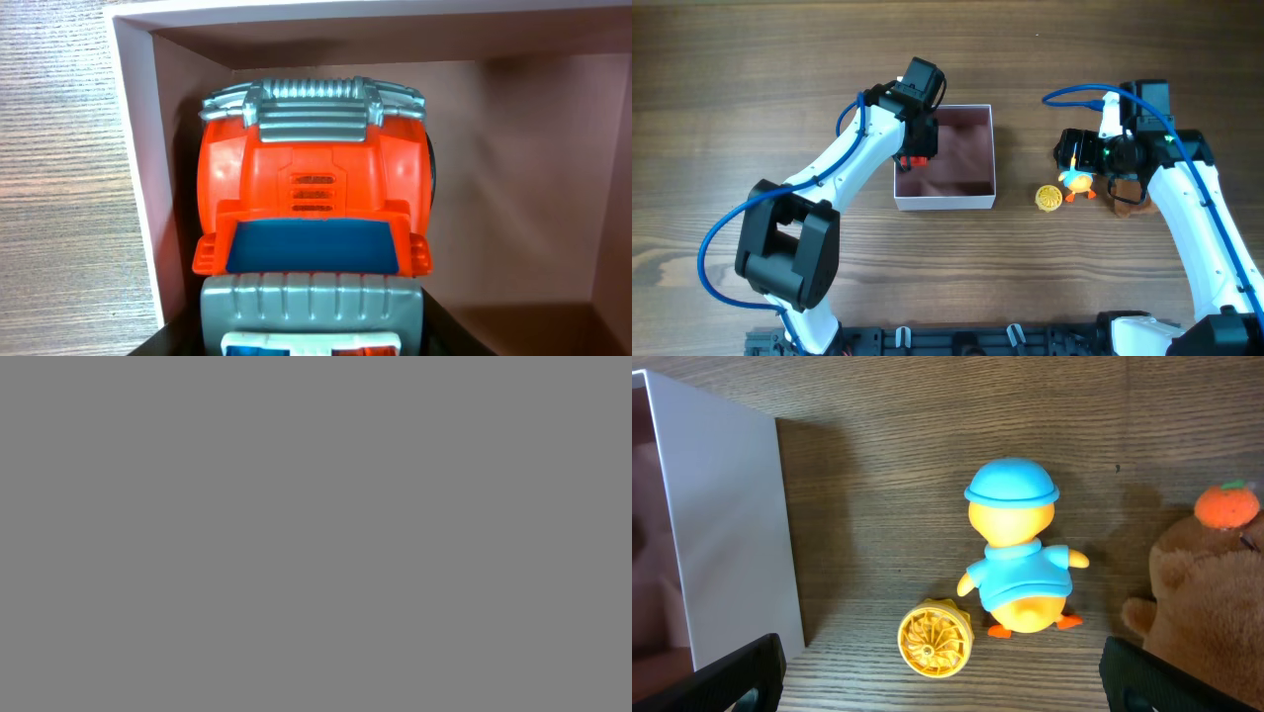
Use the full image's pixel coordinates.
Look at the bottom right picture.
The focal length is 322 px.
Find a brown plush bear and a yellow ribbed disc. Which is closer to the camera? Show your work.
Brown plush bear: pixel (1199, 603), depth ≈ 14.7 cm
Yellow ribbed disc: pixel (934, 639), depth ≈ 21.3 cm
Compare the depths: 14.7 < 21.3
Closer to the camera: brown plush bear
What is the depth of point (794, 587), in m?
0.259
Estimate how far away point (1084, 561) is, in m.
0.188
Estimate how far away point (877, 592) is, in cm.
24.5
